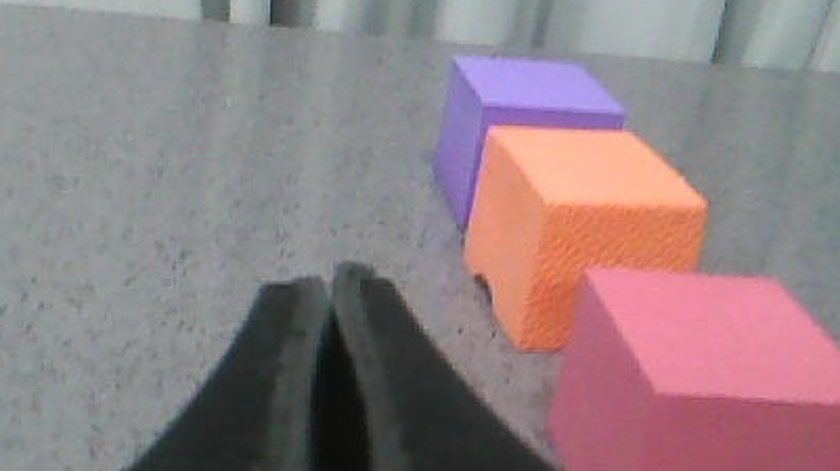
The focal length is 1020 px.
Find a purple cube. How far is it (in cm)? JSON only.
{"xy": [493, 88], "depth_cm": 43.8}
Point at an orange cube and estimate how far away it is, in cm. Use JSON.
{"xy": [570, 199], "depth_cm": 34.2}
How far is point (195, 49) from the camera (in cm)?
61.9
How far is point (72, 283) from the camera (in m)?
0.370
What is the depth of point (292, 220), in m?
0.432
